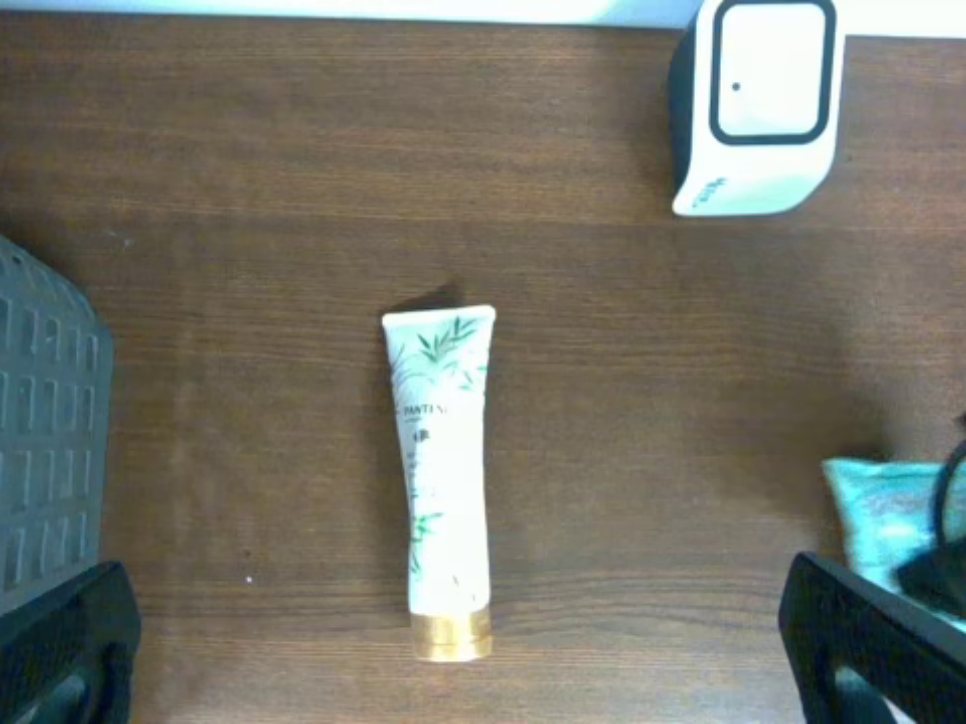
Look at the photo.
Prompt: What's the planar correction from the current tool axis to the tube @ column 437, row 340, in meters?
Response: 0.018 left, 0.097 down

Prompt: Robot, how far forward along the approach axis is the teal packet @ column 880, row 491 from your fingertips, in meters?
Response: 0.250

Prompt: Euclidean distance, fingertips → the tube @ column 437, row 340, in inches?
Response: 12.6

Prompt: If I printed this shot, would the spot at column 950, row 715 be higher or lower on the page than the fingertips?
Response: lower

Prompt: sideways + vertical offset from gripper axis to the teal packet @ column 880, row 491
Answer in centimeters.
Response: 25.3 right, 17.2 down

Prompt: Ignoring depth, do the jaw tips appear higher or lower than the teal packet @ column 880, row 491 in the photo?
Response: lower

